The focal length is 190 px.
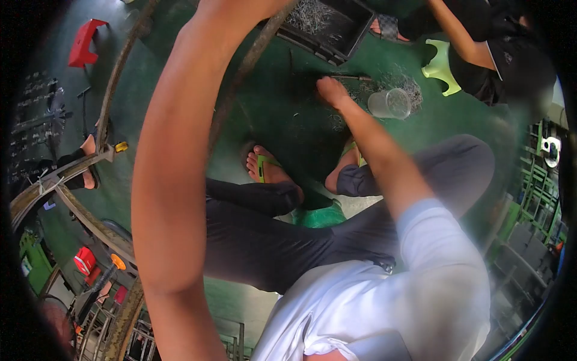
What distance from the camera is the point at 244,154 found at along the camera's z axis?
0.598 metres

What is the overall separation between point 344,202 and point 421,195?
51.1cm

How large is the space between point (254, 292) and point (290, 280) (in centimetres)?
72.0

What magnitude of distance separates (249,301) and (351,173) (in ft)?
3.017

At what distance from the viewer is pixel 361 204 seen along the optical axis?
75.4cm

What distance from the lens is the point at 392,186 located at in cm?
26.9

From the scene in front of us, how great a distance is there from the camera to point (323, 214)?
60.6cm

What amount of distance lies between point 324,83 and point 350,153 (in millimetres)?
252

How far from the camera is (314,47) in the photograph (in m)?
0.490

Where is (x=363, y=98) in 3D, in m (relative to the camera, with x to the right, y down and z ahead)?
(0.262, -0.290, 0.593)

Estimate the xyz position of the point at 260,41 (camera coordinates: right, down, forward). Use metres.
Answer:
(-0.080, -0.350, 0.370)

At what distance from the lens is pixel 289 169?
2.068 ft

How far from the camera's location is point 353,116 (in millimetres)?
409

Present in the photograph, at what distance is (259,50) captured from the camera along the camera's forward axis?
1.261ft

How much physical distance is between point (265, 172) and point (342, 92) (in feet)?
1.129

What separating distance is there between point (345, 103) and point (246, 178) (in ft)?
1.307

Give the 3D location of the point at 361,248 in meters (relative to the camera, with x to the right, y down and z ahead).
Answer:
(0.171, 0.170, 0.405)

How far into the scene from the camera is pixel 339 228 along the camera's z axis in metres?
0.450
